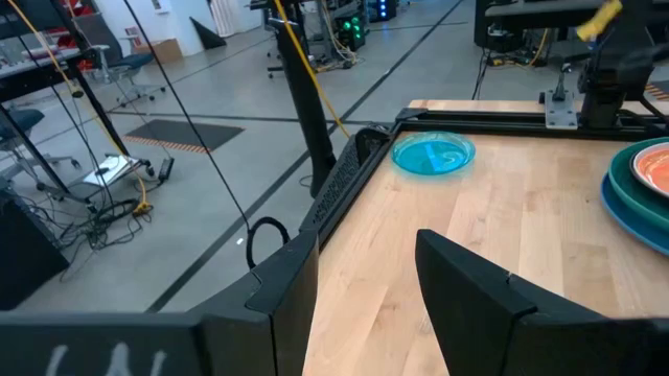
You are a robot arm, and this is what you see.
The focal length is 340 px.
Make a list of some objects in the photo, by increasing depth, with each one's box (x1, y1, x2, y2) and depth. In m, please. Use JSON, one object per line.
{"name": "blue plate", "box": [601, 174, 669, 256], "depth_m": 0.411}
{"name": "green bowl", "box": [608, 137, 669, 231], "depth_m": 0.431}
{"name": "teal glass plate", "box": [392, 132, 476, 175], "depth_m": 0.657}
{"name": "computer tower", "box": [0, 179, 69, 310], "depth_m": 1.830}
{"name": "office chair", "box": [0, 110, 80, 182], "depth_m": 2.256}
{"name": "black floor mat", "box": [123, 119, 244, 152], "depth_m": 3.452}
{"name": "office chair", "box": [73, 13, 165, 108], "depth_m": 4.679}
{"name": "computer tower", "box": [336, 13, 366, 51], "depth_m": 4.937}
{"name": "cardboard box", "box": [134, 39, 183, 64], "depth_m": 5.976}

